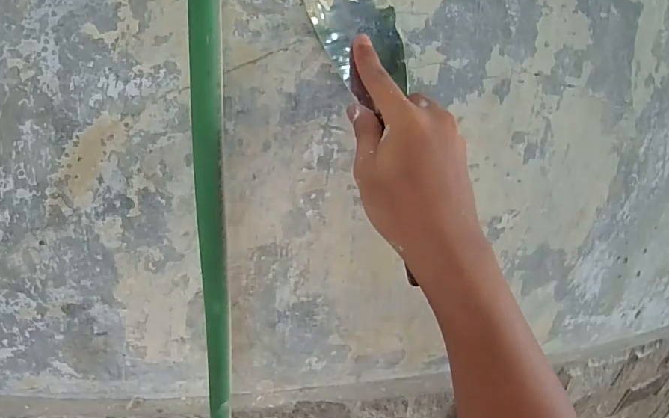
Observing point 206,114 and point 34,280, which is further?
point 34,280

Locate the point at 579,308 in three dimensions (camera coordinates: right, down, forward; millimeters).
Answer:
(345, 121, 559)

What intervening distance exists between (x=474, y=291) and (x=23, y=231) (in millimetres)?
320

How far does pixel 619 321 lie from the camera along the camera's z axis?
24.40 inches

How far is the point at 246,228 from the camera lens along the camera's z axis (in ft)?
1.181

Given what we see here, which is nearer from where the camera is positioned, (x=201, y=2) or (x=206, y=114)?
(x=201, y=2)

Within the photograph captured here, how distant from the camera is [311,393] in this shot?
0.459 metres

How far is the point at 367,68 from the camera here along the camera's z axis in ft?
0.938

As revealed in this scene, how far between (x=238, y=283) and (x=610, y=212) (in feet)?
1.469

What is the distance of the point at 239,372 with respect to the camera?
42.9cm

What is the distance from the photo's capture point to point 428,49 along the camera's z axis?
0.340m

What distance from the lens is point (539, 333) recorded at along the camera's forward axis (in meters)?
0.549

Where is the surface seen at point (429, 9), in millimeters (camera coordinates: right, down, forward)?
(79, -152, 326)

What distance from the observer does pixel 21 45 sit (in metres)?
0.240

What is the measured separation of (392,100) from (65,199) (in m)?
0.240

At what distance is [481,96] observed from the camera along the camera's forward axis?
14.68 inches

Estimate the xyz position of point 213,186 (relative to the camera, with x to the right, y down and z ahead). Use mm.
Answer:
(-75, -14, 281)

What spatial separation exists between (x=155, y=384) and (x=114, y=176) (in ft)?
0.725

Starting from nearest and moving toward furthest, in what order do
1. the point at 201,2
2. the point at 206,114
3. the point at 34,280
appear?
the point at 201,2 → the point at 206,114 → the point at 34,280

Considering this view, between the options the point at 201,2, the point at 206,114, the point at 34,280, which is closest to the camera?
the point at 201,2

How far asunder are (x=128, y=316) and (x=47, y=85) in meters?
0.206

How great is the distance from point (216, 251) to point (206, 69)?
0.398ft
